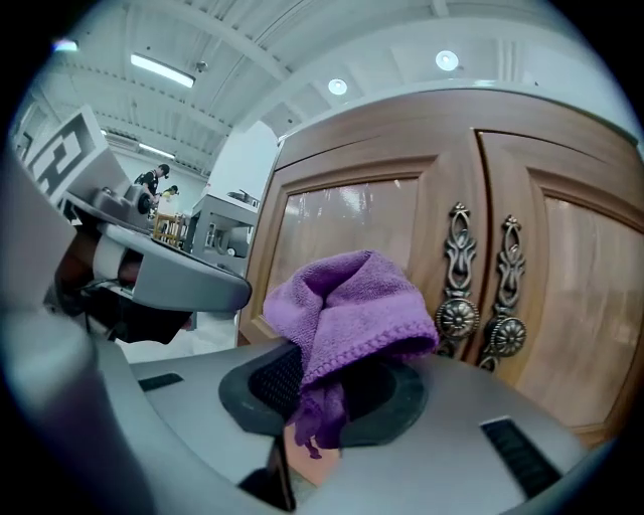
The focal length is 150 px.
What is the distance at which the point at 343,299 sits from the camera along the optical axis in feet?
0.301

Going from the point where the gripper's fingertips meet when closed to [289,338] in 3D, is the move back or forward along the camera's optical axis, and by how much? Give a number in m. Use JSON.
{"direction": "back", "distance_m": 0.026}

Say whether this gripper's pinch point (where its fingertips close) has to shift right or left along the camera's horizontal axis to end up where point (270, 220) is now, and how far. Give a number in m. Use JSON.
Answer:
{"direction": "left", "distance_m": 0.076}

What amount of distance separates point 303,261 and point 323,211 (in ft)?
0.198

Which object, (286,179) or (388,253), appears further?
(286,179)

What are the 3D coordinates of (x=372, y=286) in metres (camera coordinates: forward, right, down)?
(0.087, 0.028, 0.016)

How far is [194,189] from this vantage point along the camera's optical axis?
3.812 m

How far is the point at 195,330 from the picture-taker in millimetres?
714

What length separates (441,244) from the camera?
0.104 meters

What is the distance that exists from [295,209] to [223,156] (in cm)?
335.5

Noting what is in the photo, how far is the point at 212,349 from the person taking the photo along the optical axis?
2.036 ft

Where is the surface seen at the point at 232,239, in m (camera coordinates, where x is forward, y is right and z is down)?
(2.186, -1.465, -0.303)

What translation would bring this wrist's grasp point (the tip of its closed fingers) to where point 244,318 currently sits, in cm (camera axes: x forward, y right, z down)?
(11.4, -12.5, 4.3)

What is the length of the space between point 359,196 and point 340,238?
4.6 centimetres

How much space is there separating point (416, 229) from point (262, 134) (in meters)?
4.651

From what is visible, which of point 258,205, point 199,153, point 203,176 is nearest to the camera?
point 258,205

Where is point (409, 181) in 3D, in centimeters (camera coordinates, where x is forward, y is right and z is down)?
(11.3, 7.2, -6.7)

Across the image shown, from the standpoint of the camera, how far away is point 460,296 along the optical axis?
93mm

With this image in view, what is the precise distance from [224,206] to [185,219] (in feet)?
4.576

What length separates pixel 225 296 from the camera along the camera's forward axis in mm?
94

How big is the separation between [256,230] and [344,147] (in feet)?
0.593

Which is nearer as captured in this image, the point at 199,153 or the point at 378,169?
the point at 378,169

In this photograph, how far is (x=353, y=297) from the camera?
0.090m

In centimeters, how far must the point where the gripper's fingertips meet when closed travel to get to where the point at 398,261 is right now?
8.2

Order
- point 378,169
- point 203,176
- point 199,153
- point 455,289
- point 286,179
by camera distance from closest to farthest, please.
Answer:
point 455,289, point 378,169, point 286,179, point 199,153, point 203,176

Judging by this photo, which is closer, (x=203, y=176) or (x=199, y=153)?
(x=199, y=153)

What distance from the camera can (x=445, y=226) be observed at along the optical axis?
0.341 ft
